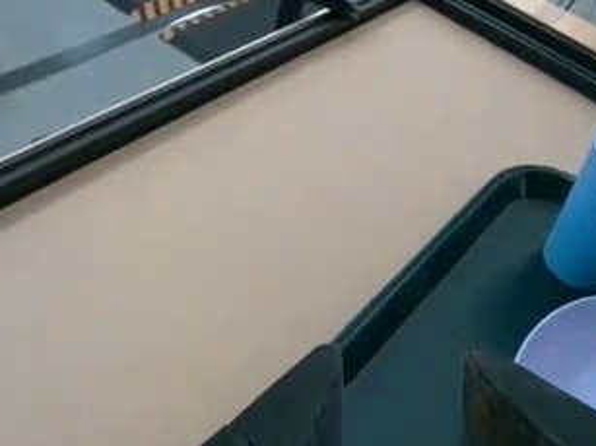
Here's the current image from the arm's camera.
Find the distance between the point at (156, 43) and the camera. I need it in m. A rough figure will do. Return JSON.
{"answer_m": 2.30}
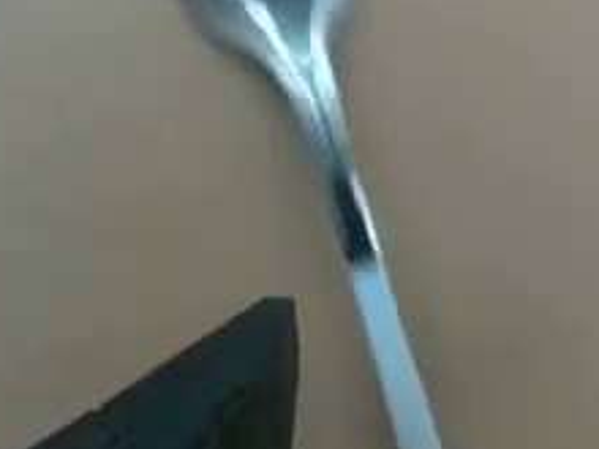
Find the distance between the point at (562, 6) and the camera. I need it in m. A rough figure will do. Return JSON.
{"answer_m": 0.12}
